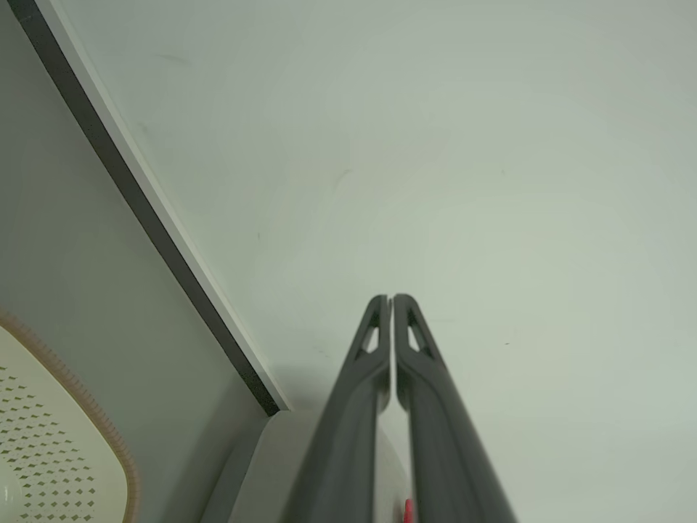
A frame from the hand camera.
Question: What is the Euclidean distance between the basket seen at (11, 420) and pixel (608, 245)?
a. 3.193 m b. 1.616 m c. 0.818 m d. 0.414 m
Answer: c

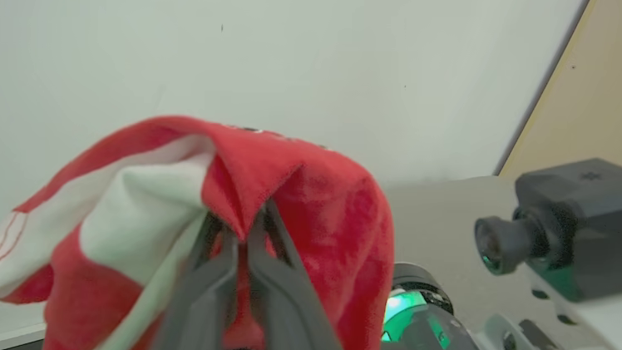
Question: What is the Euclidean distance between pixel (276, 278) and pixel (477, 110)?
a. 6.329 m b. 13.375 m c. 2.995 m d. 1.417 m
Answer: d

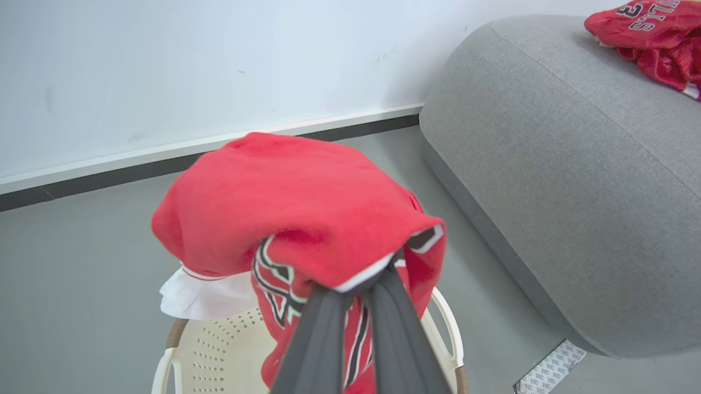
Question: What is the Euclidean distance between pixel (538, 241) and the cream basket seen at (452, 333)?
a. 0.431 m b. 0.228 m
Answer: b

